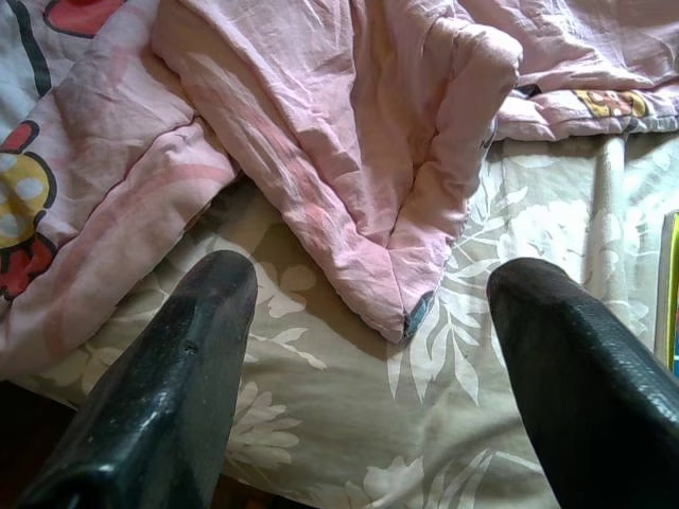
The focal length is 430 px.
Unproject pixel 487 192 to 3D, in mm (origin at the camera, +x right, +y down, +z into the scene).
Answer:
(133, -56, 384)

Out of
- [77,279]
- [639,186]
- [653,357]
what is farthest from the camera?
[639,186]

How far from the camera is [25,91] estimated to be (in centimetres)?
30.9

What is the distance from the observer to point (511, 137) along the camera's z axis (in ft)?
1.314

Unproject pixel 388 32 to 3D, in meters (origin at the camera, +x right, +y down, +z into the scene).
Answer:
(0.038, -0.174, 0.332)

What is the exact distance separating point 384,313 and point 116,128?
21.4 cm

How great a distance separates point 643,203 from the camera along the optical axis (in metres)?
0.406

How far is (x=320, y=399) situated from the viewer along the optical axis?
29.4cm

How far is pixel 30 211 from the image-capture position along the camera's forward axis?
0.864 feet

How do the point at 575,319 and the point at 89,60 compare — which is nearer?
the point at 575,319

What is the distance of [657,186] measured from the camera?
0.419 m

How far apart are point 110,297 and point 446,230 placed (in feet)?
0.794

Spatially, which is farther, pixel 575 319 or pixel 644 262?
pixel 644 262

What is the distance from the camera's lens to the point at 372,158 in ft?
1.090

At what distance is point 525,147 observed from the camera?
409mm

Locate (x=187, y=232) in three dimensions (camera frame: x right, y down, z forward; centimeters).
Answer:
(-11.2, -1.6, 31.2)

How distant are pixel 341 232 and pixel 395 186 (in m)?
0.063

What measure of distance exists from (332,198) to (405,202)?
0.207 ft

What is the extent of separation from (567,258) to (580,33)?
249mm

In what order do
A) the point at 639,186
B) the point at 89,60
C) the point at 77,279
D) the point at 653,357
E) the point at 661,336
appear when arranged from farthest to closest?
the point at 639,186, the point at 661,336, the point at 89,60, the point at 77,279, the point at 653,357

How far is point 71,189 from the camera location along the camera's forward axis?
272 millimetres

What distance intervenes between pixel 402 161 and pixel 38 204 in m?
0.252

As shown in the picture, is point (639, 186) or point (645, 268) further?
point (639, 186)
